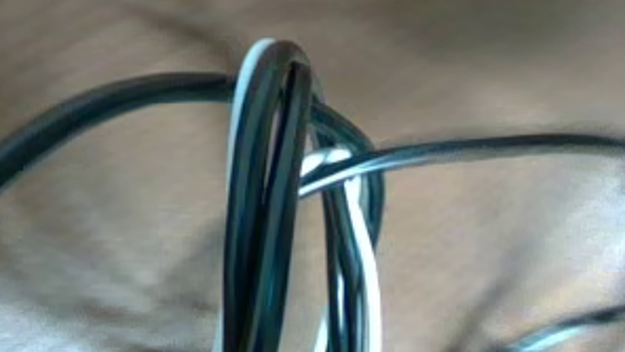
Q1. which is deeper the surface at x=484, y=38 or the surface at x=55, y=199
A1. the surface at x=484, y=38

Q2. How far from the camera would you say the surface at x=161, y=315 is, in mm? No need to be exact.
A2. roughly 176 mm

Q3. So how far away from us is the surface at x=526, y=270 in this picture, in mm? No need to be exact.
A3. roughly 249 mm

Q4. Is the surface at x=237, y=70 in excess of 500 mm from the lens?
A4. no

Q5. The surface at x=55, y=300 — depth, in mm? No need to be exact.
A5. roughly 162 mm

